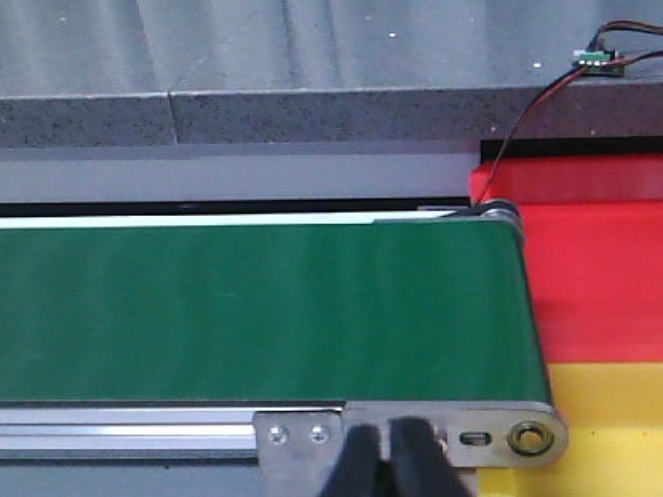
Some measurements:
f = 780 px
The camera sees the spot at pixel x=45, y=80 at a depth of 623 millimetres.
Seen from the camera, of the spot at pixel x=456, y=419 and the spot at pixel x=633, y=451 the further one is the spot at pixel x=633, y=451.
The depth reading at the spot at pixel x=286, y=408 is 291 millimetres.
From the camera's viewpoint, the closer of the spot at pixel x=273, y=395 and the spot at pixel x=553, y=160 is the spot at pixel x=273, y=395.
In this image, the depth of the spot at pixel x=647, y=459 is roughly 340 millimetres.
